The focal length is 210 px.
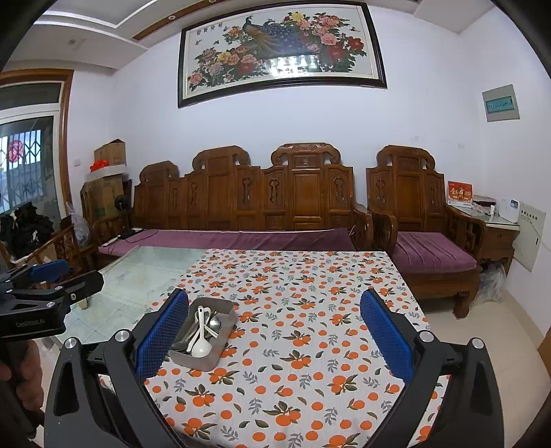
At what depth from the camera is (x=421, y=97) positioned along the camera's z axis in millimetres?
1152

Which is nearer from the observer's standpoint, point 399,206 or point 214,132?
point 399,206

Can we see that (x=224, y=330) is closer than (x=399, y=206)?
Yes

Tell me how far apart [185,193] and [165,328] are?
1868 mm

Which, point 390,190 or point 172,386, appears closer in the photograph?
point 172,386

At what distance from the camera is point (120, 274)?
789 mm

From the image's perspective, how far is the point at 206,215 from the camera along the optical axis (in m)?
1.719

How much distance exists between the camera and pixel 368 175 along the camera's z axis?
4.709 ft

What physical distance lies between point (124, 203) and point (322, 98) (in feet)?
6.517

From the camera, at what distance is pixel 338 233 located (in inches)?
55.89

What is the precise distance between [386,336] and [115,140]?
2.670m

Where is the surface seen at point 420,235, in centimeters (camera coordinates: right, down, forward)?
(105.8, 1.9, 126.7)

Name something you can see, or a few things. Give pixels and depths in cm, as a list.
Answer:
- tablecloth (309,310): 56.7 cm
- metal tin (204,332): 48.0 cm

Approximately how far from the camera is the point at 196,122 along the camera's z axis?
1615 millimetres

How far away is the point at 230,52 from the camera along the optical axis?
1.333 meters

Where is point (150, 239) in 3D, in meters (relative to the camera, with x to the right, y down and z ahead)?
(-1.040, 0.056, 1.566)

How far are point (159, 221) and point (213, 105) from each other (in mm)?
1180

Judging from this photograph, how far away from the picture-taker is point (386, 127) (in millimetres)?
1320
